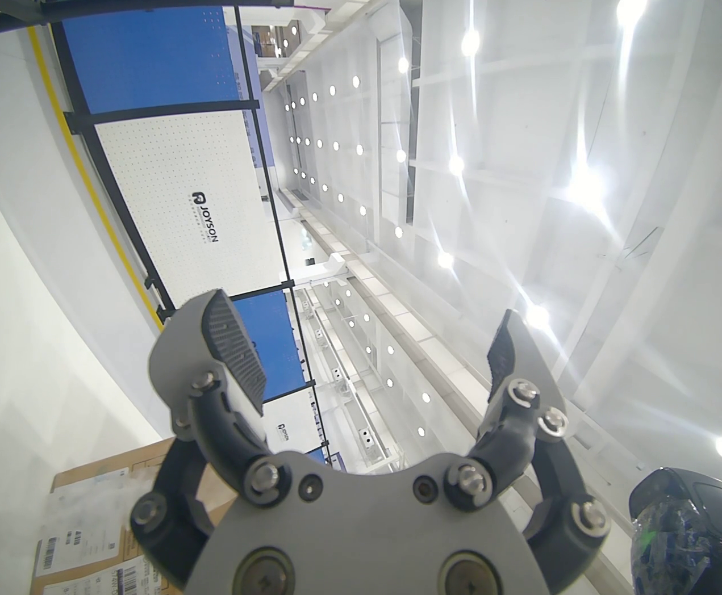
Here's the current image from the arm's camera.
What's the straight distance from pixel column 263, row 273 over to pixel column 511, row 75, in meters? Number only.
3.97
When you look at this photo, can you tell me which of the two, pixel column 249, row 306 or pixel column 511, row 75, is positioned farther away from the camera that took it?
pixel column 511, row 75
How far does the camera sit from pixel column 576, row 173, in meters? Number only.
3.11
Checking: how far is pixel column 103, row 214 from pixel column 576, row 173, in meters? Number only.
4.60
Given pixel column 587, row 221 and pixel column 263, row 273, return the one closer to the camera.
pixel column 263, row 273
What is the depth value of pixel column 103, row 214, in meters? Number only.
1.70
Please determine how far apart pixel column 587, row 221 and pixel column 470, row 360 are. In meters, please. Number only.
3.12
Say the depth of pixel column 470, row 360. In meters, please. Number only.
5.29
